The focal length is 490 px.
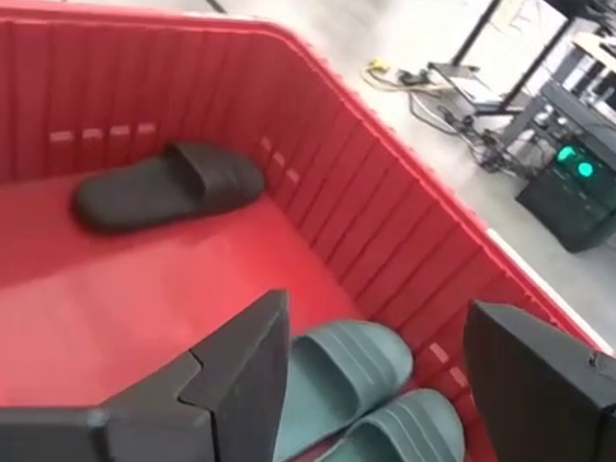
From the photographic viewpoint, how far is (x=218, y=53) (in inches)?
22.38

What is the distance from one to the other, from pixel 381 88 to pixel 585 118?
1.178m

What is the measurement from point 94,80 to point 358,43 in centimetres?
308.4

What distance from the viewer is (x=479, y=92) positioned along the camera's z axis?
10.936ft

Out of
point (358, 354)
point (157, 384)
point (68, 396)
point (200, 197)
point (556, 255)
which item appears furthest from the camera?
point (556, 255)

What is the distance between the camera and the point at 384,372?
1.635ft

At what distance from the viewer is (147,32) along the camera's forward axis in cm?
49.6

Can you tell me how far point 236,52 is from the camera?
0.581 m

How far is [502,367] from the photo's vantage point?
0.274 feet

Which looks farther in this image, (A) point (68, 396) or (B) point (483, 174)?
(B) point (483, 174)

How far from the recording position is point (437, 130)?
295.8cm

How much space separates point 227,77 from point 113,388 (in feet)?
1.222

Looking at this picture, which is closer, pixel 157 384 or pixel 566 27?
pixel 157 384

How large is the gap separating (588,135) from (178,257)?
2638 millimetres

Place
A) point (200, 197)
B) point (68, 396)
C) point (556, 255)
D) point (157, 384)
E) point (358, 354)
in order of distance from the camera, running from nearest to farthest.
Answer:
point (157, 384) → point (68, 396) → point (358, 354) → point (200, 197) → point (556, 255)

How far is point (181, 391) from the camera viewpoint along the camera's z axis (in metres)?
0.063

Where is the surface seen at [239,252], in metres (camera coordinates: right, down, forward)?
(-0.083, 0.027, 0.602)

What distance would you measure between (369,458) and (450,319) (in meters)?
0.163

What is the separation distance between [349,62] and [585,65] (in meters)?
1.403

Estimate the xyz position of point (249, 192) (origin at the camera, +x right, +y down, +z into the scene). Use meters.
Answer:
(-0.074, -0.050, 0.641)

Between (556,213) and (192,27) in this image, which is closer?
(192,27)

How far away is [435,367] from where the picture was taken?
54.7 cm

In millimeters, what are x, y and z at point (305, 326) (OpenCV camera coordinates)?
(-2, 110, 568)
